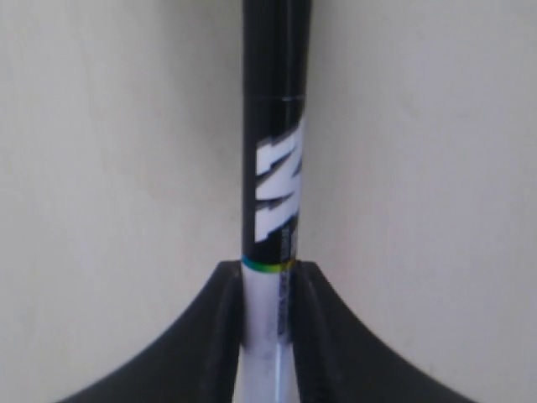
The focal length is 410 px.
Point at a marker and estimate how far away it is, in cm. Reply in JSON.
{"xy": [277, 24], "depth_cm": 7.9}
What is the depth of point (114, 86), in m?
0.142
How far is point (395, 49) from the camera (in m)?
0.129
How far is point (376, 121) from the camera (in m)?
0.137
